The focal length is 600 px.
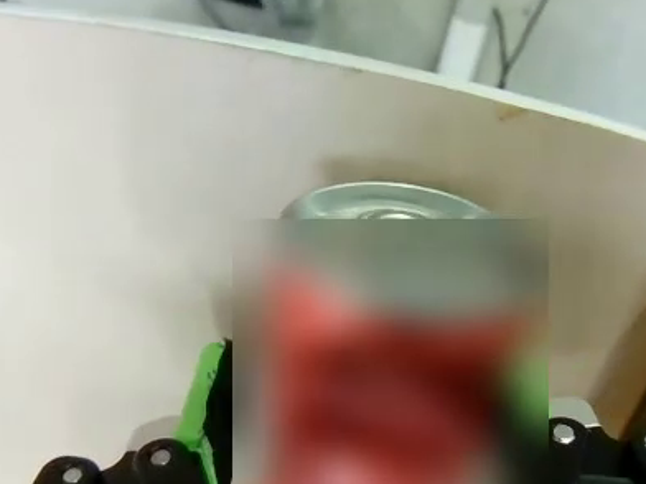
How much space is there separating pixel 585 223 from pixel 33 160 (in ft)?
0.463

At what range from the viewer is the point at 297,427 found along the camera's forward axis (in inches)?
3.88

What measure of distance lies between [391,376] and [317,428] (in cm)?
1.5

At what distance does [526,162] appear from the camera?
0.437ft

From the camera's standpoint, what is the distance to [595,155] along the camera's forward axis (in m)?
0.131

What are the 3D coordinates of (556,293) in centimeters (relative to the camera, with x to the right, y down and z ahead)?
(6.1, 1.4, 14.9)

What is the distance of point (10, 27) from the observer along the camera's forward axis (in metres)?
0.129

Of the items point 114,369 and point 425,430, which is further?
point 114,369

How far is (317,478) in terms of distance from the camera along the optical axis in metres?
0.094

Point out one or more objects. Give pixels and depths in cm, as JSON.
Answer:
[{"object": "red can", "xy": [383, 203], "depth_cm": 13.3}]

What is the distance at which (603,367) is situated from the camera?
156 millimetres

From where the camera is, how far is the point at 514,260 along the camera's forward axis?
107 millimetres

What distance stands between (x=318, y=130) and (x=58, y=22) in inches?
2.70

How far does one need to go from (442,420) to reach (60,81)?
11.5 centimetres

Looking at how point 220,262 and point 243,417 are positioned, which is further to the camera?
point 220,262

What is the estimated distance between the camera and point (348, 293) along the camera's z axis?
10.7cm

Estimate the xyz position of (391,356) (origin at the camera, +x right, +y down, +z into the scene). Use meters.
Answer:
(0.012, 0.020, 0.101)

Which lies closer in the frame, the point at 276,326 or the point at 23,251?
the point at 276,326
